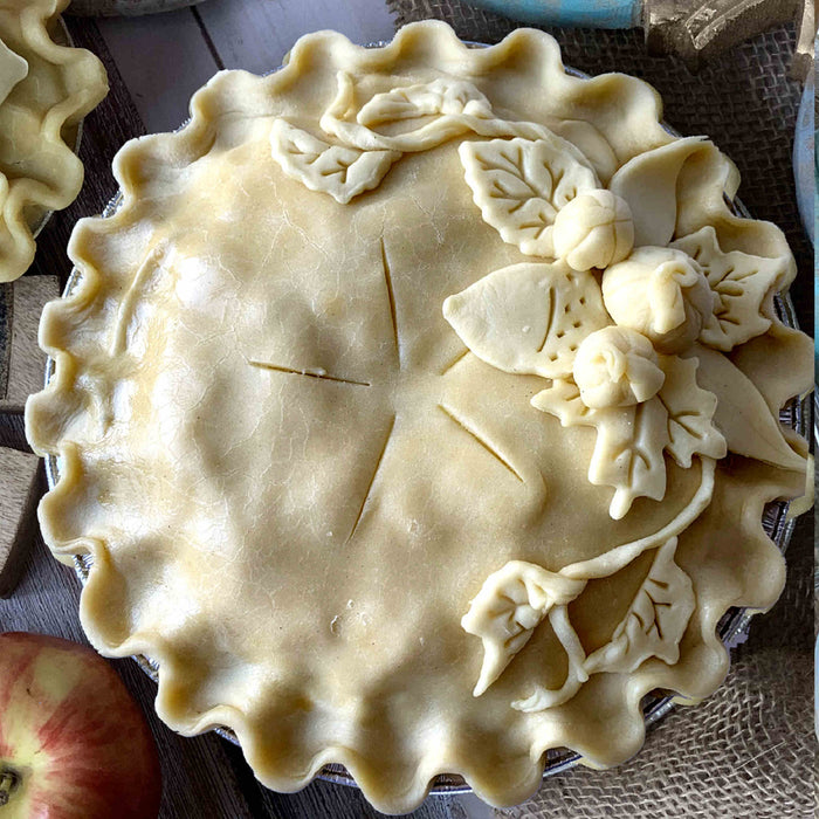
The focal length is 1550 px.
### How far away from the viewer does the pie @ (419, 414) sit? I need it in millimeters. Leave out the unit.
457

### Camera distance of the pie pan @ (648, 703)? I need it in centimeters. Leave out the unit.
48.2

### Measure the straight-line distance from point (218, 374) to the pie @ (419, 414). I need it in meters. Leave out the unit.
0.062

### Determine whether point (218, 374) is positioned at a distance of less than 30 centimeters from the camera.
Nope

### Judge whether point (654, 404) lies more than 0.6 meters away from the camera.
Nope

